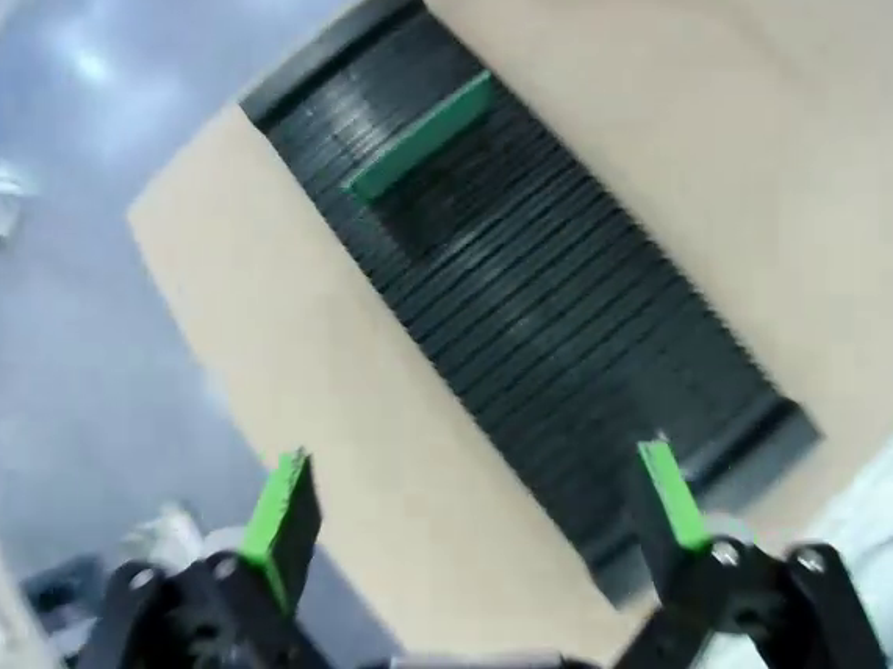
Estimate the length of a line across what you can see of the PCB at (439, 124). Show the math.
Actual size ≈ 12.3 cm
Opposite edges: (352, 192), (491, 84)
Apparent size = √((491 - 352)² + (192 - 84)²) = 176 px
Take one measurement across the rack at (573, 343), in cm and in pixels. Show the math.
Actual size ≈ 17.1 cm
Opposite edges: (419, 348), (604, 191)
Apparent size = √((604 - 419)² + (348 - 191)²) = 243 px
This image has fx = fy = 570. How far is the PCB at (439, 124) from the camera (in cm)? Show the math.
Depth = focal length × actual size / apparent size = 570 × 12.3 / 176 = 39.8 cm
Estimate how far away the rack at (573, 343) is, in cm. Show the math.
Depth = focal length × actual size / apparent size = 570 × 17.1 / 243 = 40.1 cm
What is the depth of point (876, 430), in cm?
34.5
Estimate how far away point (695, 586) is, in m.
0.086
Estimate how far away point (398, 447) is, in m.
0.398
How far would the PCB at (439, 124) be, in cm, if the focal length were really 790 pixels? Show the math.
Depth = focal length × actual size / apparent size = 790 × 12.3 / 176 = 55.2 cm
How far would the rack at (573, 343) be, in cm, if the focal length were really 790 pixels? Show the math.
Depth = focal length × actual size / apparent size = 790 × 17.1 / 243 = 55.6 cm
